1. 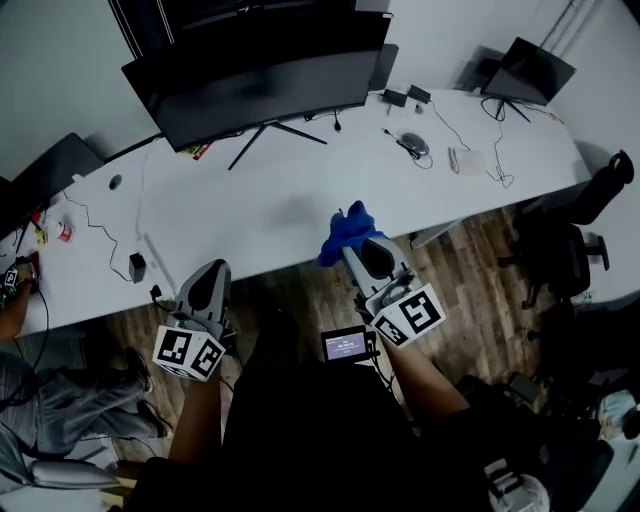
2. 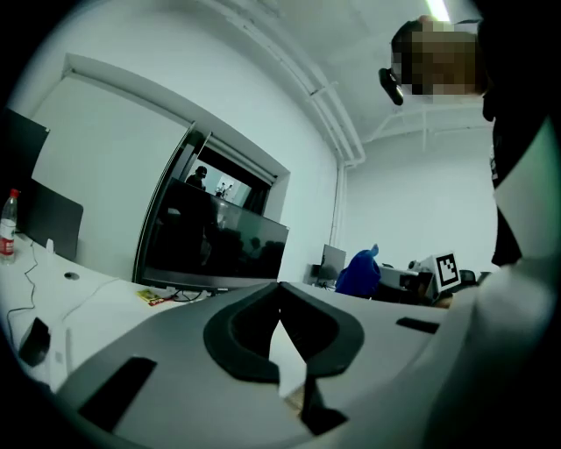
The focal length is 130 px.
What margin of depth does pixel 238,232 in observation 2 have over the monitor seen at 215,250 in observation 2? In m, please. Pixel 238,232 in observation 2 sits 0.07 metres further back.
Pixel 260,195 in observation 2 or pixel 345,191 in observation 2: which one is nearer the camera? The closer one is pixel 260,195 in observation 2.
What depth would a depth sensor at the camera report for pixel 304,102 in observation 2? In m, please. Pixel 304,102 in observation 2 sits about 1.33 metres away.
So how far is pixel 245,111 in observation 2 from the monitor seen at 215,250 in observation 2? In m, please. Straight line: 1.00 metres.
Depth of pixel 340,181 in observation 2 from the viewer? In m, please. That's 1.97 metres.
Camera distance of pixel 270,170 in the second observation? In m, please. Around 1.19 metres.
